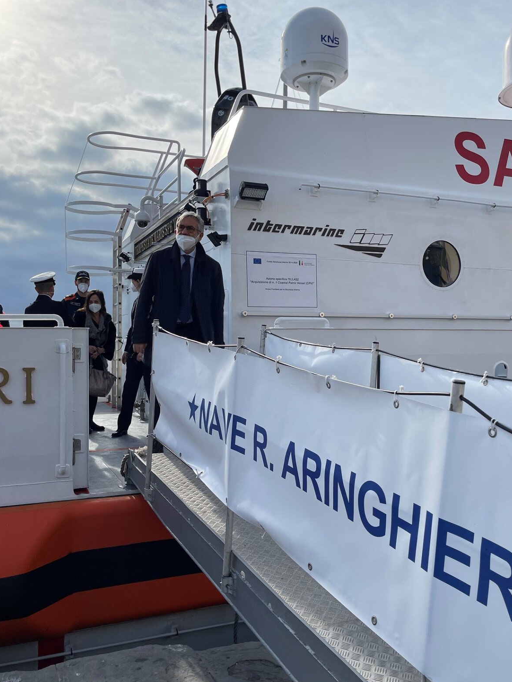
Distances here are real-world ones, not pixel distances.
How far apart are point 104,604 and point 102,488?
2.47ft

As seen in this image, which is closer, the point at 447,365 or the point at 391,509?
the point at 391,509

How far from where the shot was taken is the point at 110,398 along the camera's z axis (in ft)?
30.7

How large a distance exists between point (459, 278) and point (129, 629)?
4.08m

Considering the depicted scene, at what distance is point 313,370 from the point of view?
3147 millimetres

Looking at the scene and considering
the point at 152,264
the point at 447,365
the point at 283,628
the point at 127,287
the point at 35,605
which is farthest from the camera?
the point at 127,287

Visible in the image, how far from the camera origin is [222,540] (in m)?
2.96

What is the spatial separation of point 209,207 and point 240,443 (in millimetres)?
3294

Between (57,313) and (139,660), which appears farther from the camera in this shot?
(57,313)

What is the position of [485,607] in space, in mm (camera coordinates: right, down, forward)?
(507, 588, 1390)

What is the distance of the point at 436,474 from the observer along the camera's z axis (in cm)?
151

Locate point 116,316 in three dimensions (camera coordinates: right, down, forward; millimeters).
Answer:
(-2096, -371, 9572)

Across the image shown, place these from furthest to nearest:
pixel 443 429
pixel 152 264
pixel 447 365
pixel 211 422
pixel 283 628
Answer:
pixel 447 365
pixel 152 264
pixel 211 422
pixel 283 628
pixel 443 429

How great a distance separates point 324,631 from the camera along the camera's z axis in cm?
217

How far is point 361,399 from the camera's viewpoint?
1827mm

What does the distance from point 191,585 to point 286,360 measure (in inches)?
70.1

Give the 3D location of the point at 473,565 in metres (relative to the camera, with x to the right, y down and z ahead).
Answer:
(0.49, 0.51, 1.42)

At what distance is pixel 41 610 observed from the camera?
3733 millimetres

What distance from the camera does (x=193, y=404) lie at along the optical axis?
3.36 meters

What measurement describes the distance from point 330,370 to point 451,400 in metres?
1.63

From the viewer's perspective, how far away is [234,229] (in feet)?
17.1

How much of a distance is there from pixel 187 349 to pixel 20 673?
6.09ft
